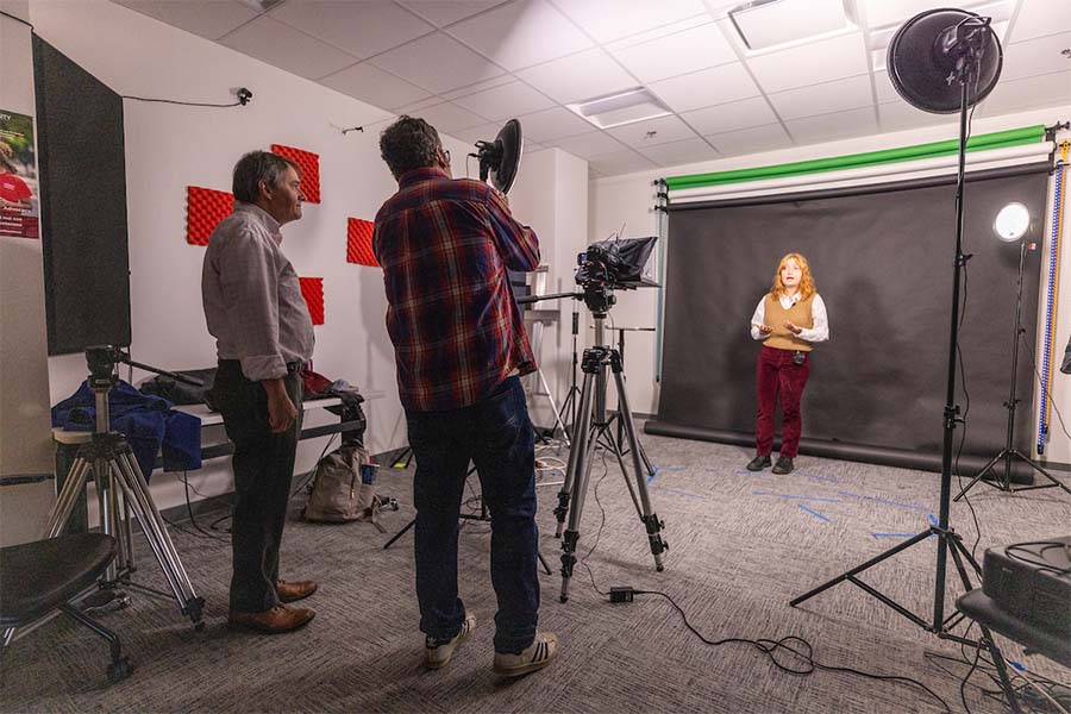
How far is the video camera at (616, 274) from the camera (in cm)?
202.0
